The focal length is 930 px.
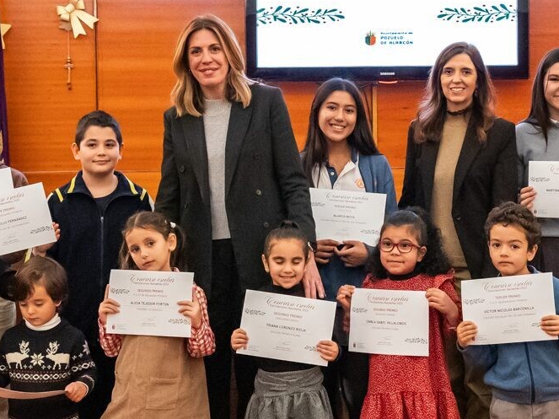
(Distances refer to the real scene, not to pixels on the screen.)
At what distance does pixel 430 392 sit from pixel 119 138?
4.81ft

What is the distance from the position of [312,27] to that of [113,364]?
10.1ft

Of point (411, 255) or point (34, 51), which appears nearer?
point (411, 255)

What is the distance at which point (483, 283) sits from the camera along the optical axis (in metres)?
2.90

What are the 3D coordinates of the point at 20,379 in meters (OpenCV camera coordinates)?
(-0.85, 0.57, 3.13)

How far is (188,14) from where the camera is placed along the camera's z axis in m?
6.02

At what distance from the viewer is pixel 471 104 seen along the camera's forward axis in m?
3.46

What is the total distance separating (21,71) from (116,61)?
0.60 m

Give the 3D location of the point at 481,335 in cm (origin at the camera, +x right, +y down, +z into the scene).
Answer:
(65, 40, 291)

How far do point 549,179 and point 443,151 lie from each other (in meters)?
0.41

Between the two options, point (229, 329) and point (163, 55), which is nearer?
point (229, 329)

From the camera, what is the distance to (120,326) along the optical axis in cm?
310

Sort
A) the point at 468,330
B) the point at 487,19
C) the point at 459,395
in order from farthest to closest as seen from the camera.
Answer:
the point at 487,19 > the point at 459,395 > the point at 468,330

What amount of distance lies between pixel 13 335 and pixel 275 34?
10.5 ft

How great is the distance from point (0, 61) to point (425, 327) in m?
3.90

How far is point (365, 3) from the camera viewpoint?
5815mm

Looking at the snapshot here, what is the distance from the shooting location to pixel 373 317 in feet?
9.90

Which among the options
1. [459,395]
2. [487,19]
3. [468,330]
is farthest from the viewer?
[487,19]

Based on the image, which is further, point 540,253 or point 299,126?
point 299,126

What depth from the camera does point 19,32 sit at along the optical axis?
6052 millimetres

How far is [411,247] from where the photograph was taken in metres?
3.05

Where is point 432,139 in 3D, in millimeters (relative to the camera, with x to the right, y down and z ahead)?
(581, -265, 3502)

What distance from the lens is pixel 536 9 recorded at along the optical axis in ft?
19.0
